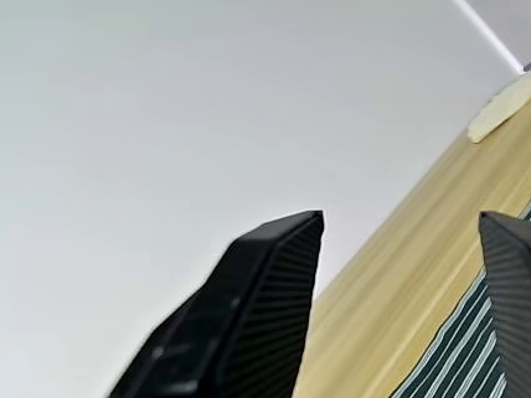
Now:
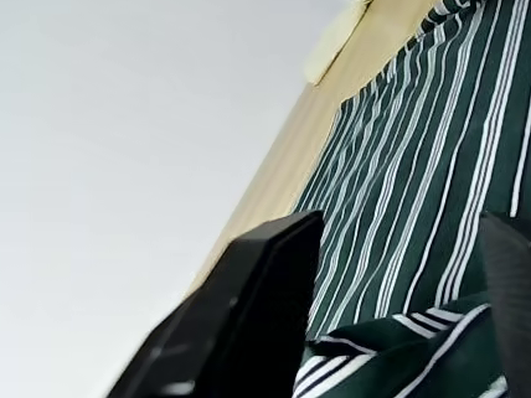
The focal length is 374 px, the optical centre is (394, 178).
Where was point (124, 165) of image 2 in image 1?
[321, 183]
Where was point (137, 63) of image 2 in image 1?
[349, 105]
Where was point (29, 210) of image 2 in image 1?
[252, 201]
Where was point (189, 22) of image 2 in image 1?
[393, 79]
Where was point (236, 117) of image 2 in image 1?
[408, 162]
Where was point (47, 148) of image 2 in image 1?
[276, 157]
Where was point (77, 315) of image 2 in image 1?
hidden
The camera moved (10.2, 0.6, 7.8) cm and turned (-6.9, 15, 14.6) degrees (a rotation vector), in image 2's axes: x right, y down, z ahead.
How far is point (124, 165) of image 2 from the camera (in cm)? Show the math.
In image 1: (321, 183)
Lens distortion: small
Corrected for the turn = (321, 183) rotated by (6.9, -15, -14.6) degrees = (210, 170)
Shift in x = 210 - 124 = 86 px
Pixels from centre = 210 - 394 = -184 px
Depth = (focal length × move right - pixels from centre × move ahead) / shift = (374 × 10.2 - (-184) × 7.8) / 86 = (3814.8 - (-1435.2)) / 86 = 5250 / 86 = 61.0 cm
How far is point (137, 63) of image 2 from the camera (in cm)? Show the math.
In image 1: (349, 105)
Lens distortion: small
Corrected for the turn = (349, 105) rotated by (6.9, -15, -14.6) degrees = (216, 78)
Shift in x = 216 - 137 = 79 px
Pixels from centre = 216 - 394 = -178 px
Depth = (focal length × move right - pixels from centre × move ahead) / shift = (374 × 10.2 - (-178) × 7.8) / 79 = (3814.8 - (-1388.4)) / 79 = 5203.2 / 79 = 65.9 cm
